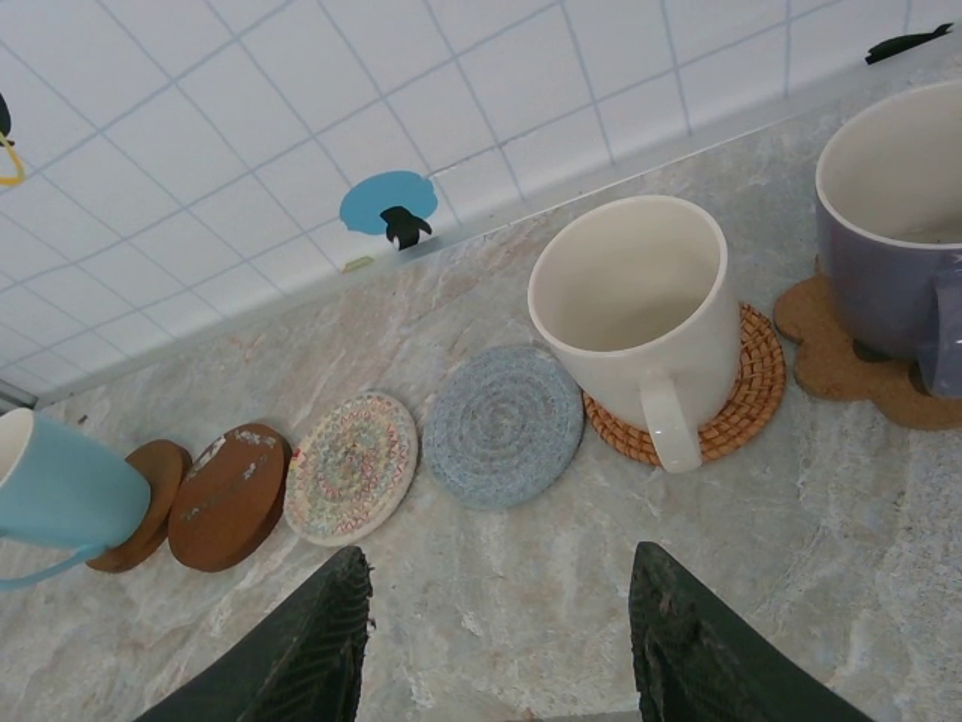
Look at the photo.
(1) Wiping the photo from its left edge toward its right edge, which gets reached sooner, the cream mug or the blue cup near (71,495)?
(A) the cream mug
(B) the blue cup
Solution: (B) the blue cup
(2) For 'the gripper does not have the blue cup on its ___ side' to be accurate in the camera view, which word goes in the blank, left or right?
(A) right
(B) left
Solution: (A) right
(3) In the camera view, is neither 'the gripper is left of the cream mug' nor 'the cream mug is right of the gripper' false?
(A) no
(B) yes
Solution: (B) yes
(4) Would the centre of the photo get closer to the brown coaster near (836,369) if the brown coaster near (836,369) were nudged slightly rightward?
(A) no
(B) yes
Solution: (A) no
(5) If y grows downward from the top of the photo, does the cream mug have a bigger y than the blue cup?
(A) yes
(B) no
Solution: (B) no
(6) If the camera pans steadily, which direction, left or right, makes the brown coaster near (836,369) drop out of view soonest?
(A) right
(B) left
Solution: (B) left
